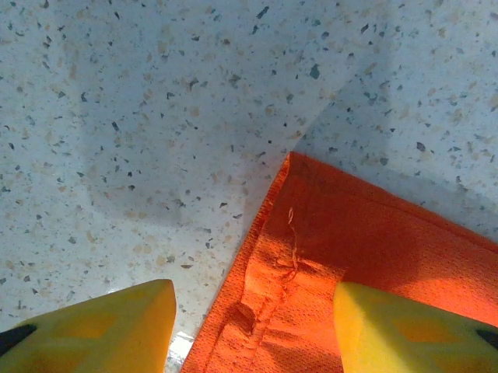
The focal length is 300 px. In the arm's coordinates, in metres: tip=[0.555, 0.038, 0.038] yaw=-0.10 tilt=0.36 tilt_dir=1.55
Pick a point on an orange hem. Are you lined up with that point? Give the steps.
Orange hem: at (311, 233)
Going straight down, the gripper lands at: (254, 275)
Offset right in the picture ≈ 0.021 m
Offset up in the picture ≈ 0.015 m
Picture right, in the arm's axes = (cos(yaw), sin(yaw)) = (cos(-0.10), sin(-0.10)) = (0.995, -0.100)
Picture up, in the arm's axes = (-sin(yaw), cos(yaw)) = (0.100, 0.995)
Move = offset right × picture right + offset up × picture up = 0.021 × (0.995, -0.100) + 0.015 × (0.100, 0.995) = (0.022, 0.013) m
New position = tip + move = (0.555, 0.038) + (0.022, 0.013) = (0.577, 0.051) m
Length of the move = √(0.022² + 0.013²) = 0.026 m
Lined up (within 0.02 m)? 0.026 ≥ 0.02, so no
